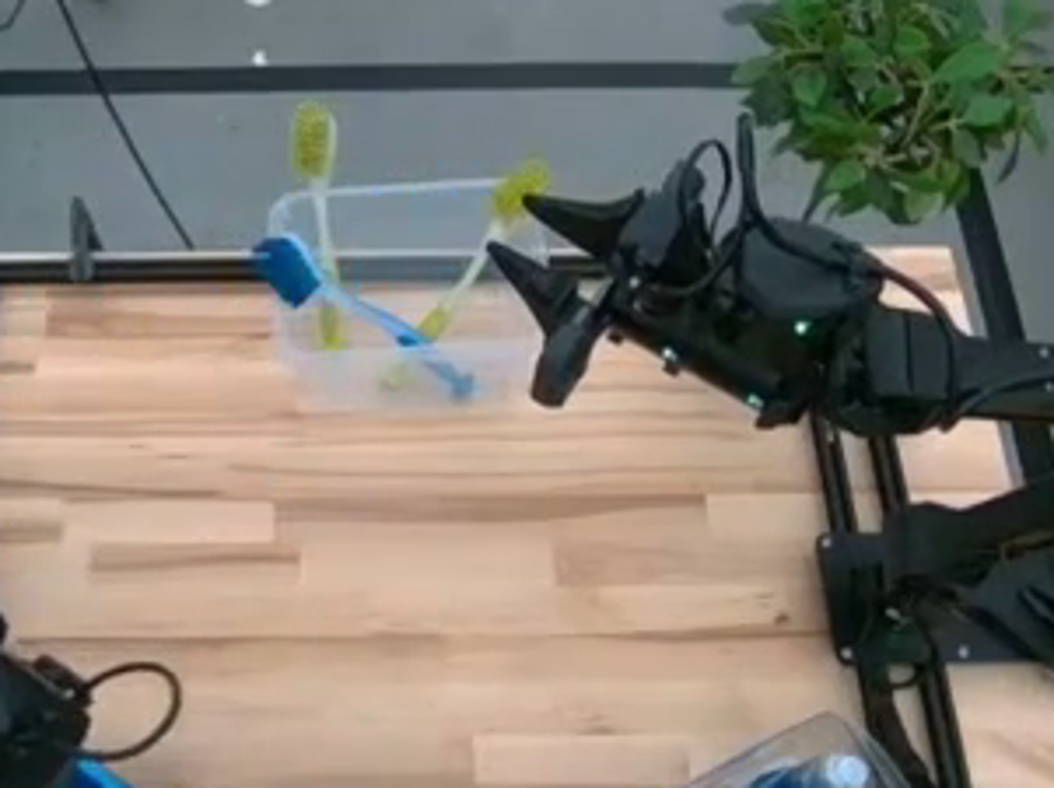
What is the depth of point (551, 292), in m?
0.69
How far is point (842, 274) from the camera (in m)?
0.60
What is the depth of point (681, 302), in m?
0.67
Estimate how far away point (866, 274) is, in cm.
59.7
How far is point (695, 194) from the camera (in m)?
0.71
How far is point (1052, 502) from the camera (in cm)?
80.7
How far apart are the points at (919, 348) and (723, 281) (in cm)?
12.0
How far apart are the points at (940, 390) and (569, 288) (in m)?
0.22
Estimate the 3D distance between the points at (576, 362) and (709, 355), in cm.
8.3
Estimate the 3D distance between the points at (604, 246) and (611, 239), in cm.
1.1
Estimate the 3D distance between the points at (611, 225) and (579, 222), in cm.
2.3
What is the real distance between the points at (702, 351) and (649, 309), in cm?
5.8
